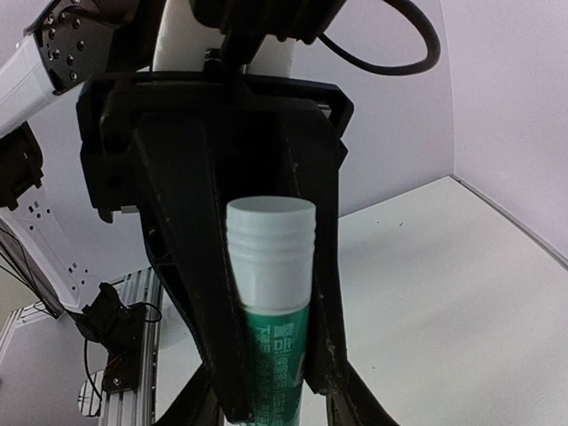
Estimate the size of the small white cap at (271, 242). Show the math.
True span ≈ 2.5 cm
Endpoints: (271, 197), (271, 314)
Span in pixels = 314 - 197 = 117 px
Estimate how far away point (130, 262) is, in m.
0.634
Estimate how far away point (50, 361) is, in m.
0.489
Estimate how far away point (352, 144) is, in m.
0.587
